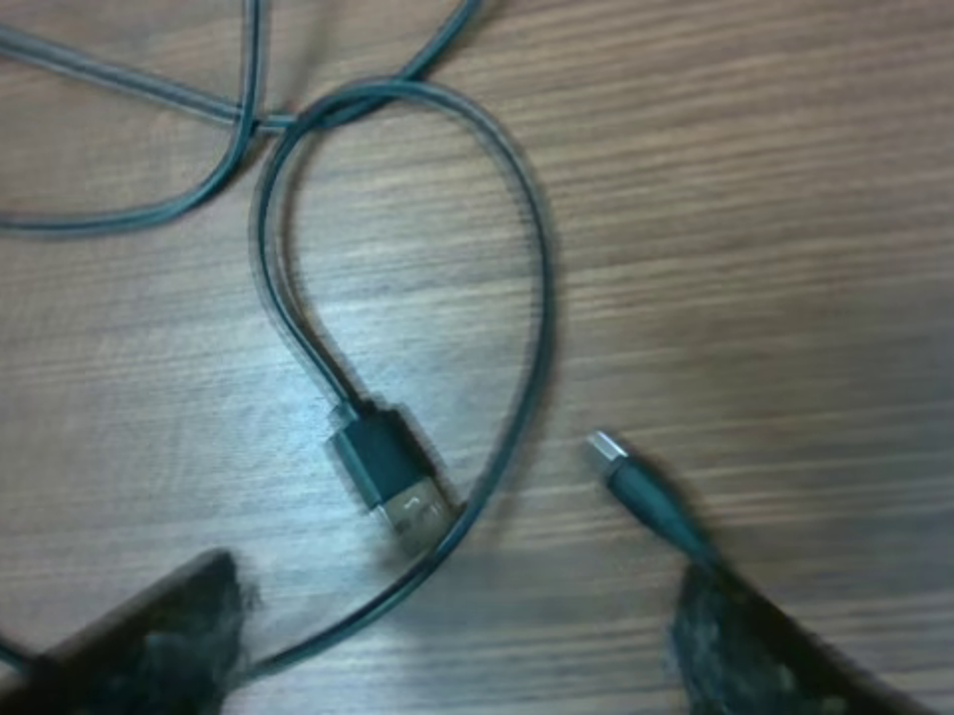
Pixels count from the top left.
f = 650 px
- left or right the small connector at x=384, y=457: left
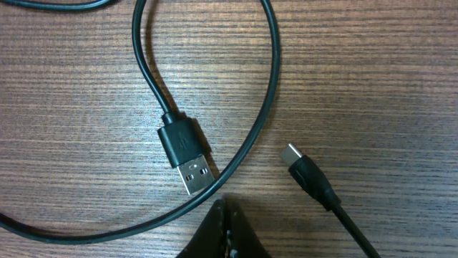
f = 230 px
- left or right the small connector at x=179, y=135: left
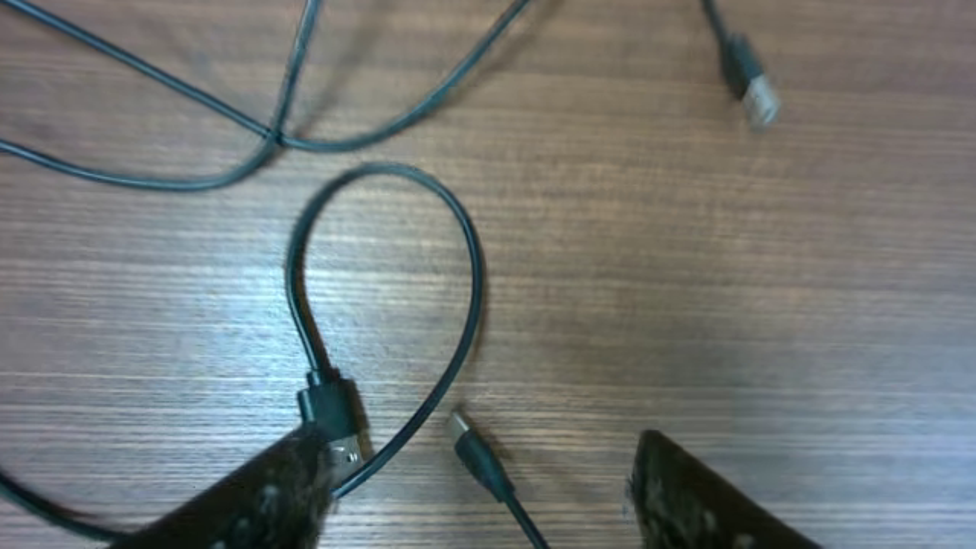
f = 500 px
- left or right the small plug at x=743, y=73: right
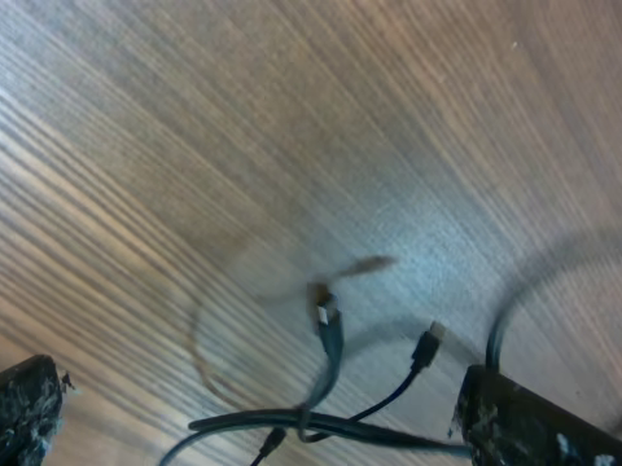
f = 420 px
- left or right the small connector at x=429, y=342: right
